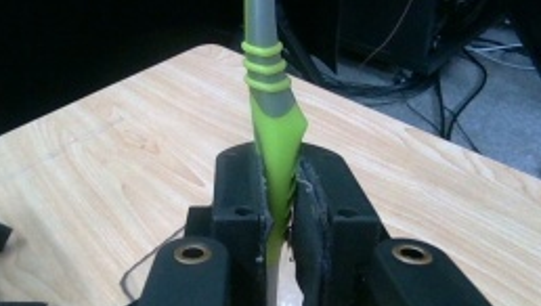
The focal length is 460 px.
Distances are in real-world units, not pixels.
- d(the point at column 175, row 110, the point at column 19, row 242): 22 centimetres
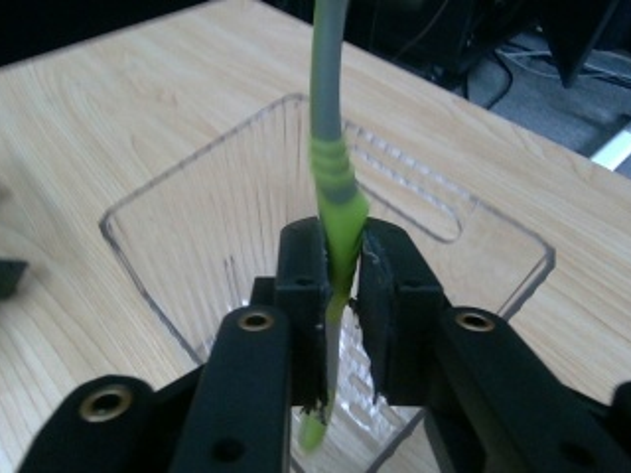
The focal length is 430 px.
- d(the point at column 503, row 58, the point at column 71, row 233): 193 centimetres
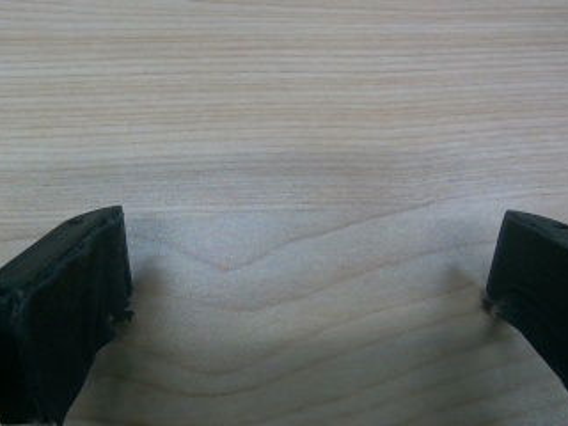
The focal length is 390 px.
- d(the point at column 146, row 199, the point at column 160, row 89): 4 centimetres
